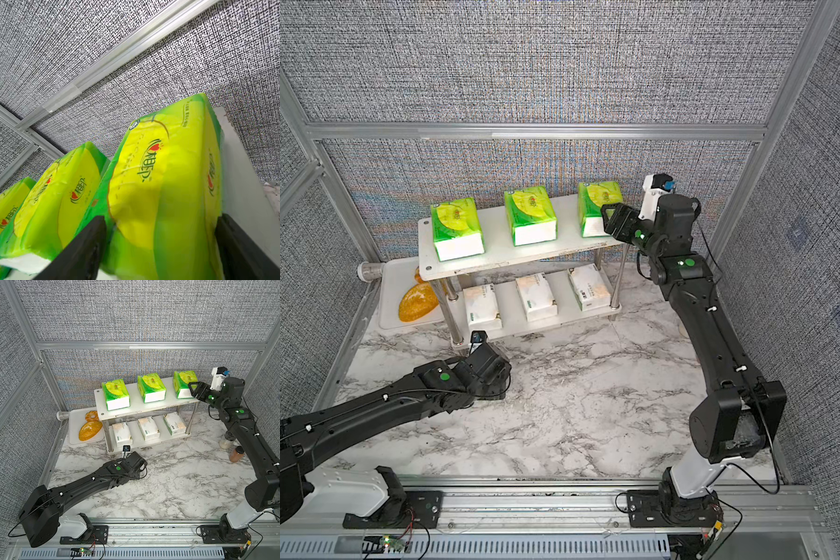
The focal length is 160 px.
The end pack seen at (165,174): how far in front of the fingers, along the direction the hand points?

0.015 metres

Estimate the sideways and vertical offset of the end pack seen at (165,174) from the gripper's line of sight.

0.002 metres right, 0.024 metres up

